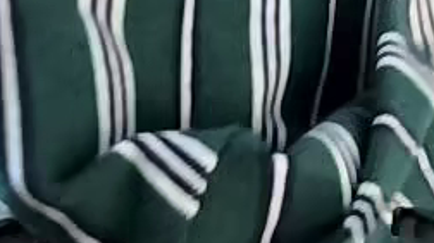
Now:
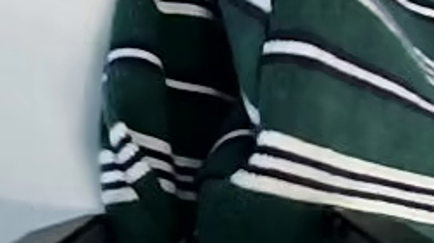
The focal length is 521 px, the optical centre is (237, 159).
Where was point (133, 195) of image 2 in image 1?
moved
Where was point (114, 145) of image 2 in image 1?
moved
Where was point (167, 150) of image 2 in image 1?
moved
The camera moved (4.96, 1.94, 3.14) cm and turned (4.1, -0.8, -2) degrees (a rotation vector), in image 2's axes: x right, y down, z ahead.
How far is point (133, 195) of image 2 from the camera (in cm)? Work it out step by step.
Same point in image 1: it moved, so can't triangulate
Depth: about 10.2 cm
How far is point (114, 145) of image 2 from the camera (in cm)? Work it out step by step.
Same point in image 1: it moved, so can't triangulate
Depth: about 10.4 cm
